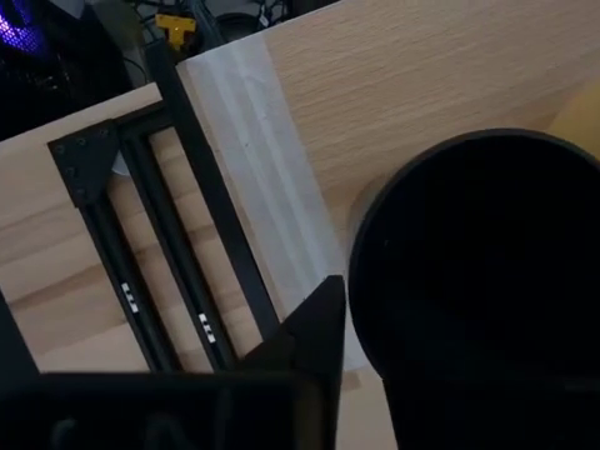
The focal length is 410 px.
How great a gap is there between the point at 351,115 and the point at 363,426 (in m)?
0.311

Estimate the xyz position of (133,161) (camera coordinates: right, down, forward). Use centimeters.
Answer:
(-14.5, -5.5, 36.3)

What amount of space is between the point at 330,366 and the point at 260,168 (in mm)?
177

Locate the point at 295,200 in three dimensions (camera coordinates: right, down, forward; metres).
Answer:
(-0.002, -0.014, 0.229)

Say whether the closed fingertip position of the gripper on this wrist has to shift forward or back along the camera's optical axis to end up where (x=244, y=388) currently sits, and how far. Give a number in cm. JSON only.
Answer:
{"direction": "back", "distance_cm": 7.3}

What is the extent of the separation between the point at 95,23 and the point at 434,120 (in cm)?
106.7

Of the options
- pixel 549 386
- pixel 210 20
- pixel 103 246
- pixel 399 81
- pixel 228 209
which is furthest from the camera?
pixel 103 246

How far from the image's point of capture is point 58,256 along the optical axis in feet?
1.294

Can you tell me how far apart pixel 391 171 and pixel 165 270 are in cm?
25.3

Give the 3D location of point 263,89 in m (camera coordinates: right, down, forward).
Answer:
(-0.020, -0.074, 0.224)

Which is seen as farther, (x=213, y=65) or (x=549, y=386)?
(x=213, y=65)

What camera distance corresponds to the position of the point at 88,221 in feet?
1.216

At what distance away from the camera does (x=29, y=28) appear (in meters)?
0.733

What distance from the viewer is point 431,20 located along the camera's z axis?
21.4cm

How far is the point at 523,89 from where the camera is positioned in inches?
8.45

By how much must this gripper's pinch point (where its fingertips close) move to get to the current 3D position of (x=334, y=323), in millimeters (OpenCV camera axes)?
(-11, -2, -32)

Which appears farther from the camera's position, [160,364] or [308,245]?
[160,364]

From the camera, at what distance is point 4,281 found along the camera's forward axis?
401 mm

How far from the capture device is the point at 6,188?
389 mm

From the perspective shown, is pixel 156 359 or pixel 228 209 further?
pixel 156 359

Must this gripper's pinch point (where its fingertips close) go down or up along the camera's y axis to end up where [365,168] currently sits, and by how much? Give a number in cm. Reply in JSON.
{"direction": "up", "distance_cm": 5.2}

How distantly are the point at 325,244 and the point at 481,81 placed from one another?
125 mm

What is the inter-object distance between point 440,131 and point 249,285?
5.22 inches

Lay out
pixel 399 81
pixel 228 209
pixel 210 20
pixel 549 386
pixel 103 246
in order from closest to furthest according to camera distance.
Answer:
1. pixel 549 386
2. pixel 228 209
3. pixel 399 81
4. pixel 210 20
5. pixel 103 246

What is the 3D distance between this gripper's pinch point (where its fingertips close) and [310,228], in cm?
12.4

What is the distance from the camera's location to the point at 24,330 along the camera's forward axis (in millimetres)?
406

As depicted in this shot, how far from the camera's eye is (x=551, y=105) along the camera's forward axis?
214mm
